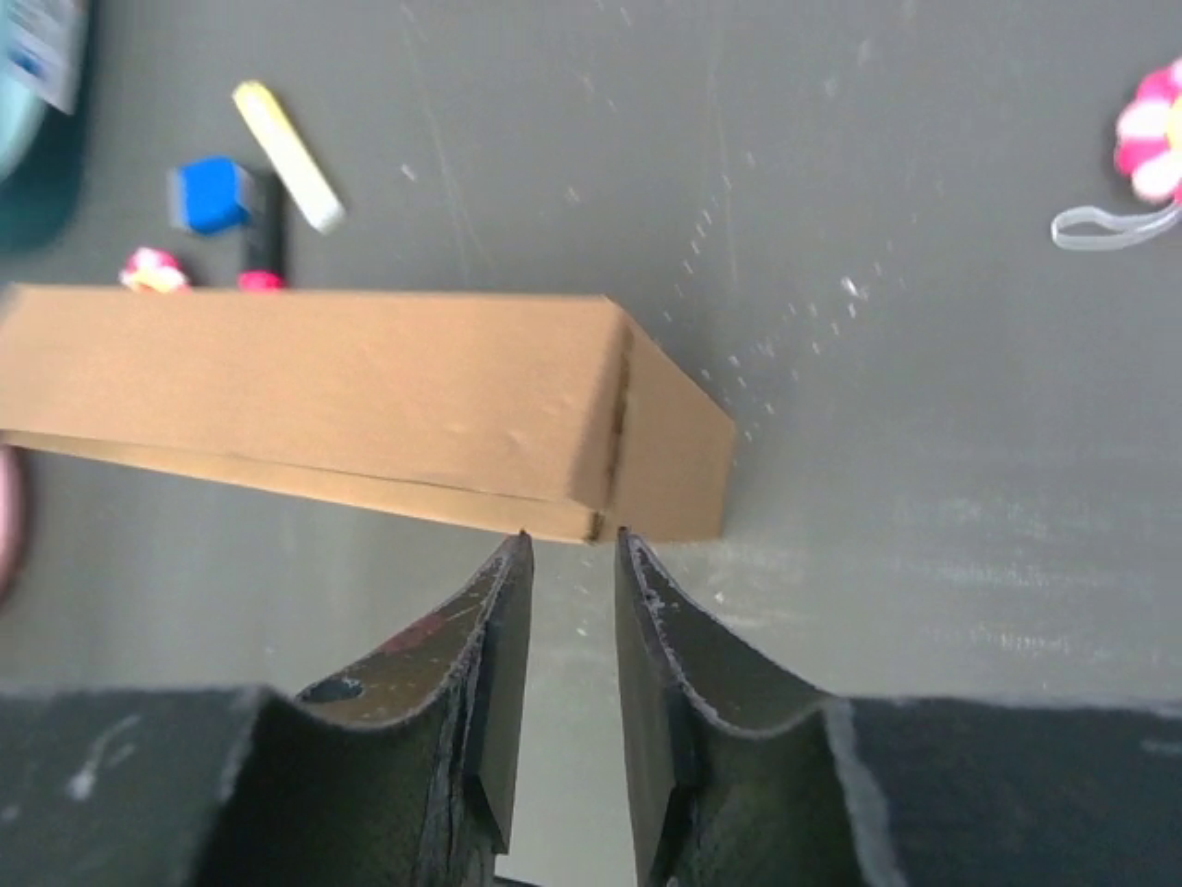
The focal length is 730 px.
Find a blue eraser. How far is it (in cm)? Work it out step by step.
Pixel: (207, 189)
Opposite edges: (208, 157), (208, 233)
Size in pixels = 233 − 157 = 76 px
Actual size ≈ 4.9 cm
Distance = focal length × actual size ÷ size in pixels = 730 × 4.9 ÷ 76 = 47.1 cm
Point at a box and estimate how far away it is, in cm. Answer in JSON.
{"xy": [506, 414], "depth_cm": 19.1}
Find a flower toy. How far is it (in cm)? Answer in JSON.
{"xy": [1147, 156], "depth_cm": 29.9}
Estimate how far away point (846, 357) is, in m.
0.35
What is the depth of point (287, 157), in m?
0.46
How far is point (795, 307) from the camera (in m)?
0.36
